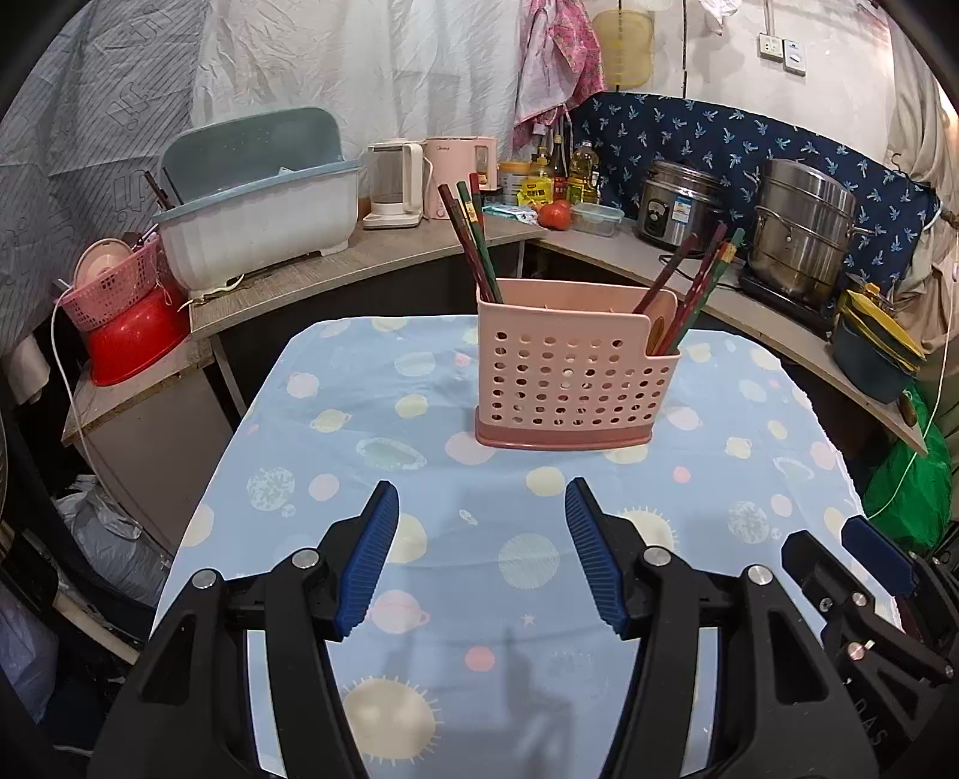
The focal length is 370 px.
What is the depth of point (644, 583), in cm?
6.9
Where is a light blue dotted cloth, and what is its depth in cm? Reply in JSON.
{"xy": [484, 664], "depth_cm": 19.7}
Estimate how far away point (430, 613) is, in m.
0.226
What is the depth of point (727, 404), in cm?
39.7
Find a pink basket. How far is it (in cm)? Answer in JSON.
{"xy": [567, 374], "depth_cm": 30.6}
